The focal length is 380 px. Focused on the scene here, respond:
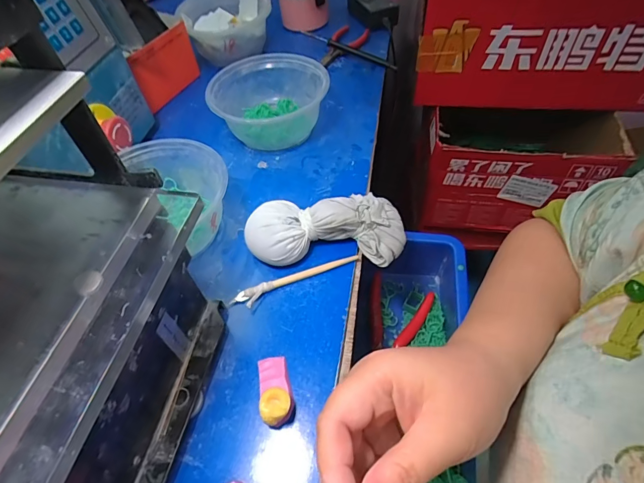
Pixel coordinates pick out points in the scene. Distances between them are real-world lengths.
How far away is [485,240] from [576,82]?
29.2 centimetres

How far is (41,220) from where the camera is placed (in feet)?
0.636

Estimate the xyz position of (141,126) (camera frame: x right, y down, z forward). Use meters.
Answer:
(-0.213, -0.135, 0.449)

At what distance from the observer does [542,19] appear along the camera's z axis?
0.502 m

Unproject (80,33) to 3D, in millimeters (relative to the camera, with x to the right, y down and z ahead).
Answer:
(-223, -192, 352)

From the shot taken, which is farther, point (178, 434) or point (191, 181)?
point (191, 181)

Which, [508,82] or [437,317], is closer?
[437,317]

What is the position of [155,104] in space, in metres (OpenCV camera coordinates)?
(-0.218, -0.180, 0.499)

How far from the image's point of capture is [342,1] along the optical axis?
2.086 ft

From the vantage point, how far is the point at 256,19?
56.6 cm

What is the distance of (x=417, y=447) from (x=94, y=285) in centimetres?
15.9

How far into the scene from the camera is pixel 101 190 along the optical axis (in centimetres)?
20.3

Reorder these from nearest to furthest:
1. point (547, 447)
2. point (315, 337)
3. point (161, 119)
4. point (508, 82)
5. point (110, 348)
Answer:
point (110, 348) → point (547, 447) → point (315, 337) → point (161, 119) → point (508, 82)

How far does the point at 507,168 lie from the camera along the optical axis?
57.9 centimetres

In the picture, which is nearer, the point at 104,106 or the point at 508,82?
the point at 104,106

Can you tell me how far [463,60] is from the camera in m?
0.561

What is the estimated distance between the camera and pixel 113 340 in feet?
0.475

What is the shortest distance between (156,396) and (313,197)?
230 mm

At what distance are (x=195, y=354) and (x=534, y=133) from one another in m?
0.757

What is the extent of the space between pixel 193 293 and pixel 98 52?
0.268m

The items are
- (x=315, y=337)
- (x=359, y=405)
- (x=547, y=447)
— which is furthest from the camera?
(x=315, y=337)

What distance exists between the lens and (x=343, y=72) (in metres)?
0.538

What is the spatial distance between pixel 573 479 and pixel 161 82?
21.67 inches
